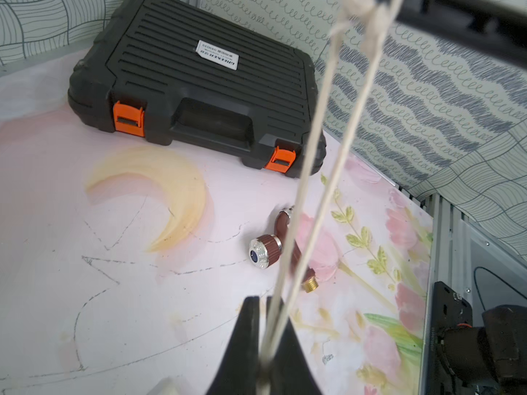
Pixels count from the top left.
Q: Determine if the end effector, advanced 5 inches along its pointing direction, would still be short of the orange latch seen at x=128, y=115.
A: Yes.
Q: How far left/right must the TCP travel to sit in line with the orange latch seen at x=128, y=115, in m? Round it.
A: left by 0.18
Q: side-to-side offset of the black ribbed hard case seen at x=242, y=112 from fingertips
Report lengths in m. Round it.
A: left by 0.03
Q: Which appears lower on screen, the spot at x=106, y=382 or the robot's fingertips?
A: The spot at x=106, y=382.
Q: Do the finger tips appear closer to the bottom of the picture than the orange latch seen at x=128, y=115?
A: Yes.
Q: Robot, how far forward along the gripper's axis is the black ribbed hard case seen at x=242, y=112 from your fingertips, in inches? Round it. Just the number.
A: 12
